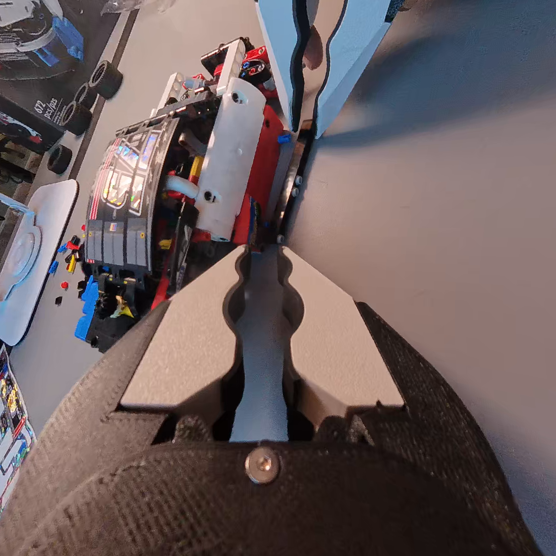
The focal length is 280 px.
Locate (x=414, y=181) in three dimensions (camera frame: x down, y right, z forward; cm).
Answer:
(-5.0, 7.0, 14.6)

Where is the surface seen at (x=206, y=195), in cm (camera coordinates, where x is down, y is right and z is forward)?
(-4.7, -4.1, 15.6)

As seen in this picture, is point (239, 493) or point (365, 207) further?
point (365, 207)

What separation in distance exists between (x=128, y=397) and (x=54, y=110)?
22.20 inches

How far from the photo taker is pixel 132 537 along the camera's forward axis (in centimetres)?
4.1

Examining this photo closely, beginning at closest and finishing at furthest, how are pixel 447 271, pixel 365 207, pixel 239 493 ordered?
pixel 239 493
pixel 447 271
pixel 365 207

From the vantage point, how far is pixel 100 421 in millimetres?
59

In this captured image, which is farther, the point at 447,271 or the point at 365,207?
the point at 365,207

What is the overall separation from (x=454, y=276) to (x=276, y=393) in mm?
104

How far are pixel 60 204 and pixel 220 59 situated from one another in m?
0.305

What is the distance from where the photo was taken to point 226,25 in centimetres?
27.4

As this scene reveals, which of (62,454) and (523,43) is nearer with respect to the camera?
(62,454)

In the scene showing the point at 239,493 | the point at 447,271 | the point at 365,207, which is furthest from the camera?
the point at 365,207

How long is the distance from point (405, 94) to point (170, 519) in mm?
205

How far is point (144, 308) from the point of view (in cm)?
15.3

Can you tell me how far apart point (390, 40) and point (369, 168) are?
8.8 cm

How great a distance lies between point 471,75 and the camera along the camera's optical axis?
145 mm

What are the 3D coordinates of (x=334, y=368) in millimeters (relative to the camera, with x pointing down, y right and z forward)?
(24, 14, 74)

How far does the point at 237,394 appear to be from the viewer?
0.077m

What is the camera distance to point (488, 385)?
112mm

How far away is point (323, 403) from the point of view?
2.65 inches

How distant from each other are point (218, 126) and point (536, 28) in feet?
0.528

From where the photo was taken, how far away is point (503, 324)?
115 mm
